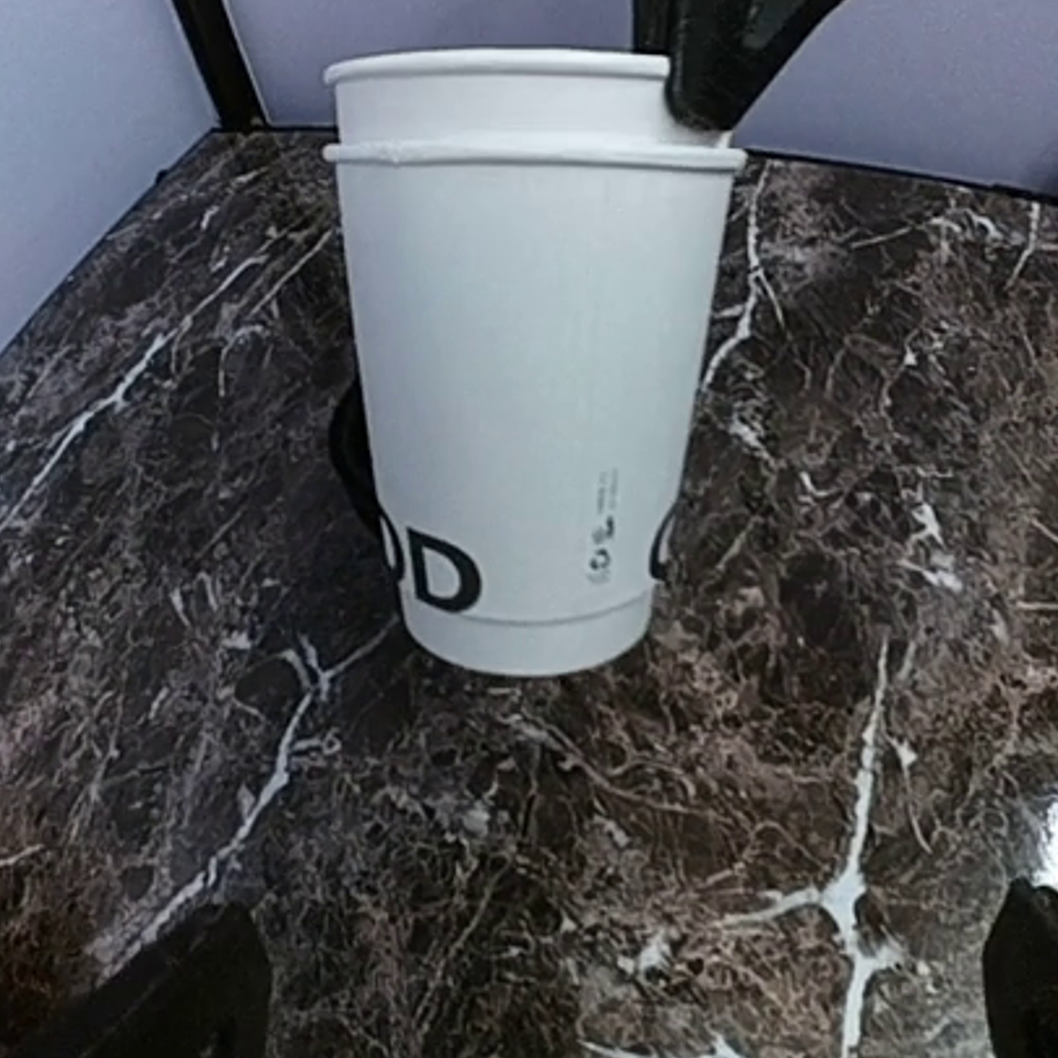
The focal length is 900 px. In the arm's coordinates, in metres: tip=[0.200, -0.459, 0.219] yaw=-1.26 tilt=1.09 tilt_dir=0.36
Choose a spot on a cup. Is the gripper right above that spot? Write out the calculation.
Cup: pixel (527, 353)
Going straight down, the gripper lands at: (692, 1038)
Offset right in the picture ≈ -0.017 m
Offset up in the picture ≈ 0.101 m
Picture right, in the arm's axes = (cos(yaw), sin(yaw)) = (cos(-1.26), sin(-1.26)) = (0.306, -0.952)
Picture up, in the arm's axes = (-sin(yaw), cos(yaw)) = (0.952, 0.306)
Move = offset right × picture right + offset up × picture up = -0.017 × (0.306, -0.952) + 0.101 × (0.952, 0.306) = (0.091, 0.047) m
New position = tip + move = (0.200, -0.459) + (0.091, 0.047) = (0.291, -0.412) m
Distance to move = √(0.091² + 0.047²) = 0.102 m
Lined up (within 0.02 m)? 0.102 ≥ 0.02, so no
